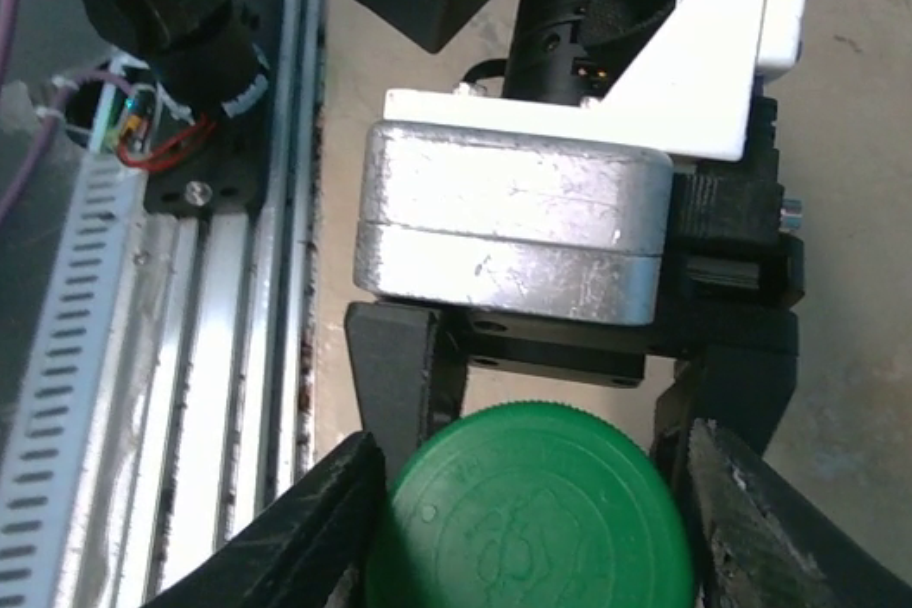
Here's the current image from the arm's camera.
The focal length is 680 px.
* **fingertip distance (the dark green cap):** 0.016 m
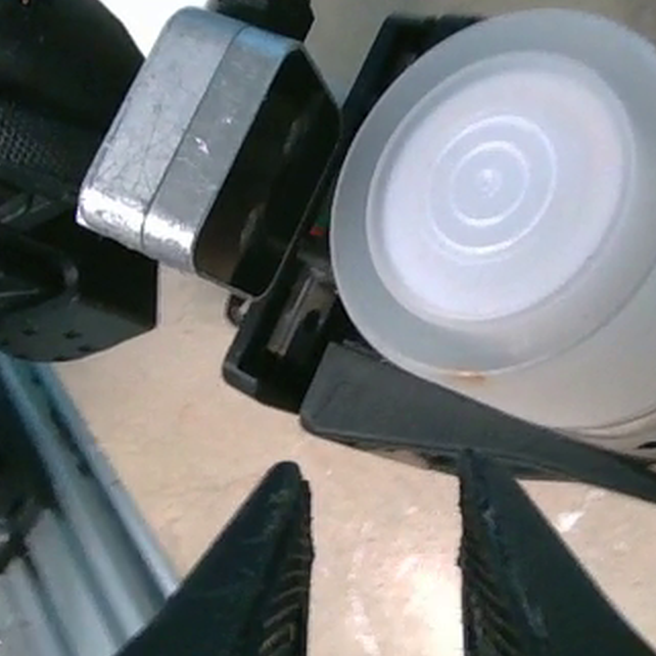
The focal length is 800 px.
* **fingertip distance (the wide translucent cap @ (505, 201)):** 0.042 m
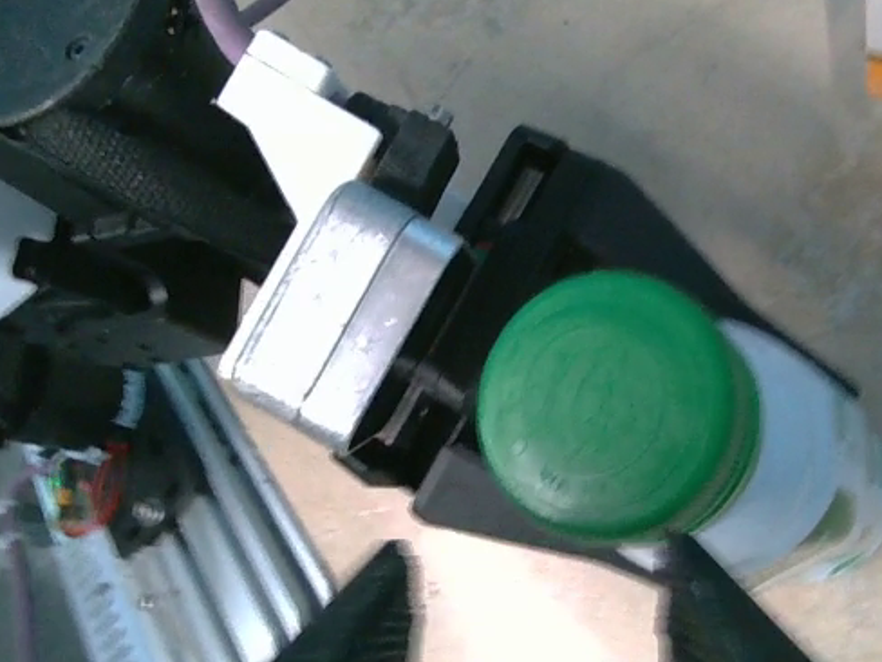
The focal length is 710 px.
* **fingertip distance (the green cap @ (615, 400)):** 0.026 m
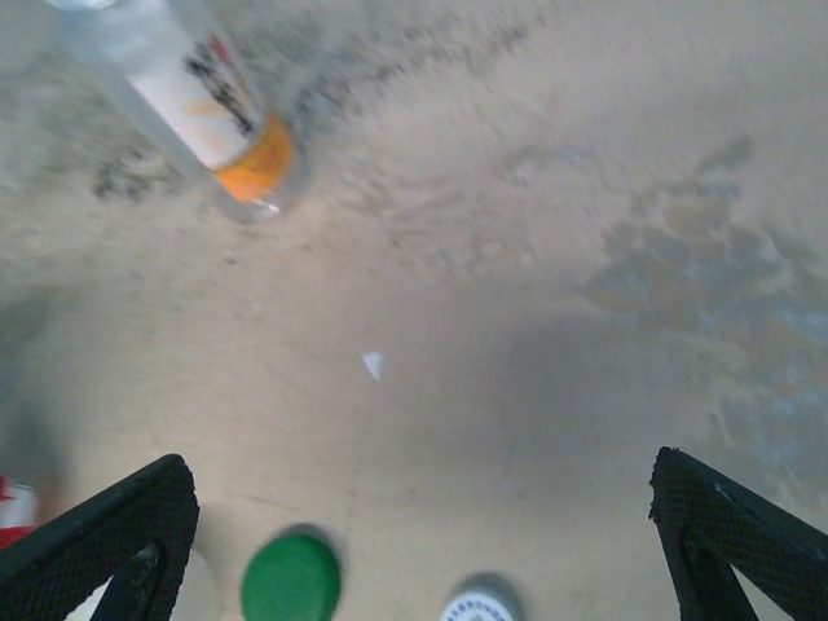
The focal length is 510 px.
* **fingertip distance (the green cap):** 0.141 m
